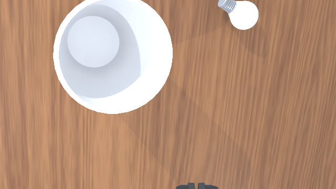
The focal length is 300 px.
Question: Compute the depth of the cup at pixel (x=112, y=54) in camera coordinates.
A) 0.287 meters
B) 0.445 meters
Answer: A

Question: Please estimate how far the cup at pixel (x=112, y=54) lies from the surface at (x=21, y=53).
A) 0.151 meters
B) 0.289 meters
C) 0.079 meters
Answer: C

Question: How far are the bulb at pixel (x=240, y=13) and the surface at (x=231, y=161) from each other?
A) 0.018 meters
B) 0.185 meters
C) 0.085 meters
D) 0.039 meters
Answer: B

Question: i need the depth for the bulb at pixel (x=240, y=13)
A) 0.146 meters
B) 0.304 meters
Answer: B

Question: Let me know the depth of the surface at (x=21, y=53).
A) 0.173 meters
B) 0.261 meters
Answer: B

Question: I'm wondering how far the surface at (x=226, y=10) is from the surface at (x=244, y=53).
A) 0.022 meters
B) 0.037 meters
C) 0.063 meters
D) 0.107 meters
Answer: C

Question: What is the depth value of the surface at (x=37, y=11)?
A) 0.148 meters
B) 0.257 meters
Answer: B

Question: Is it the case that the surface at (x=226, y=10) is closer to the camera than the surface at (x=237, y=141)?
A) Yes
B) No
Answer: A

